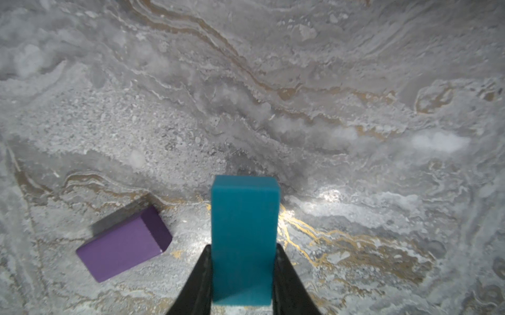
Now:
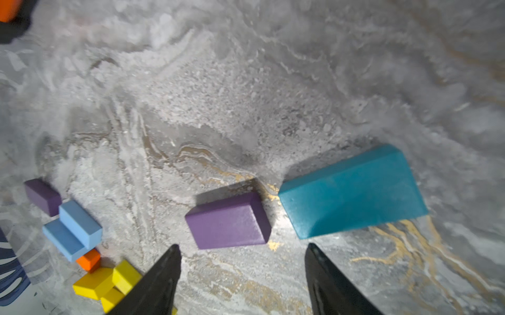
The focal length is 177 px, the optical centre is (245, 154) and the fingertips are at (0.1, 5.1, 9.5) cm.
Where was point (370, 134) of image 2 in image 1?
[227, 141]
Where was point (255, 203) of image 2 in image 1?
[150, 216]
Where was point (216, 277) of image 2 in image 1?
[128, 310]
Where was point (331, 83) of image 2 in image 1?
[192, 105]
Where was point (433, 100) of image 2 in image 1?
[256, 114]
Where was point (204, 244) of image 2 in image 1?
[103, 275]
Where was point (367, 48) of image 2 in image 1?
[211, 80]
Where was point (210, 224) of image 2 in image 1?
[106, 250]
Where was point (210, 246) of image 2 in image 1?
[109, 275]
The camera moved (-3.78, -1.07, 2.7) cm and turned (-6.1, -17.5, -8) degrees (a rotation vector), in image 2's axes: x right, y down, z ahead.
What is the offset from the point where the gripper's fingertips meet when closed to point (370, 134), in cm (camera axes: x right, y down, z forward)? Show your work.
In image 1: (227, 141)
Lens distortion: small
Corrected for the turn = (227, 141) rotated by (6.1, 17.5, 8) degrees = (285, 123)
Disparity in x = 285 - 370 = -85 px
Pixels from centre = 285 - 245 = 40 px
Depth = (focal length * move right - pixels from centre * move ahead) / disparity = (177 * (-3.78) - 40 * 2.7) / (-85) = (-669.06 - 108) / (-85) = -777.06 / (-85) = 9.1 cm
Right of the camera = (x - centre x) * depth / focal length = (370 - 245) * 9.1 / 177 = 6.4 cm
Down from the camera = (y - centre y) * depth / focal length = (134 - 154) * 9.1 / 177 = -1.0 cm
Offset = (right, down, depth) - fingertips = (6.4, -1.0, 9.1) - (0.1, 5.1, 9.5) = (6.3, -6.1, -0.4) cm
Is that point where the fingertips would close? no
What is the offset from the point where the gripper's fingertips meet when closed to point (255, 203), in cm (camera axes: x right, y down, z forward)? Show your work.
In image 1: (150, 216)
Lens distortion: small
Corrected for the turn = (150, 216) rotated by (6.1, 17.5, 8) degrees = (208, 182)
Disparity in x = 208 - 255 = -47 px
Pixels from centre = 208 - 245 = -37 px
Depth = (focal length * move right - pixels from centre * move ahead) / disparity = (177 * (-3.78) - (-37) * 2.7) / (-47) = (-669.06 - (-99.9)) / (-47) = -569.16 / (-47) = 12.1 cm
Right of the camera ~ 0.7 cm
Down from the camera ~ 3.1 cm
Offset = (right, down, depth) - fingertips = (0.7, 3.1, 12.1) - (0.1, 5.1, 9.5) = (0.6, -2.0, 2.6) cm
Is that point where the fingertips would close? no
